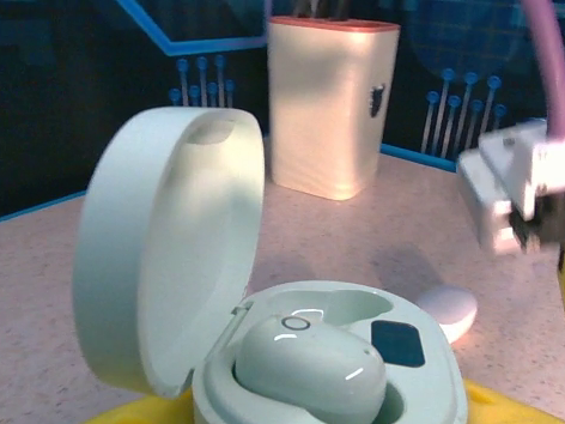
A ruler laid along the seated earbud would read about 0.020 m.
The width of the seated earbud is 0.012 m.
The segment joining the charging case at 174,199 and the seated earbud at 317,367 has a length of 0.038 m.
The z-distance from the camera to the seated earbud is 0.059 m.
